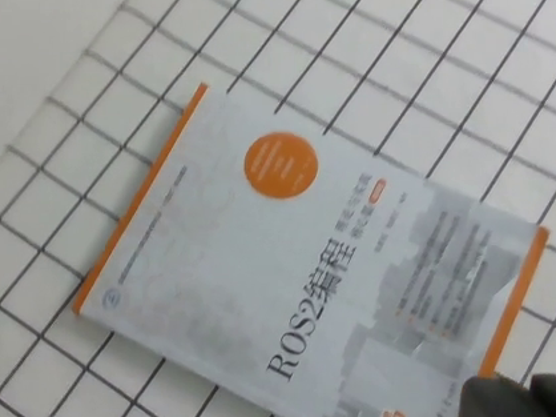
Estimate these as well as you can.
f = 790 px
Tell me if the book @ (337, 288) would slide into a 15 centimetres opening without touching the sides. No.
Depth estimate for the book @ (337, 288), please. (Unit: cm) 52.8 centimetres.
